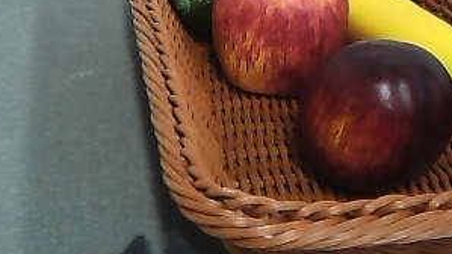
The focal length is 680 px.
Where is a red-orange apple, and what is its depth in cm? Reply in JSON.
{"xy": [278, 2], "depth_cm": 32.8}
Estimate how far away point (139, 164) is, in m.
0.333
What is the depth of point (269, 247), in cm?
21.3
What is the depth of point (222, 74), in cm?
38.1
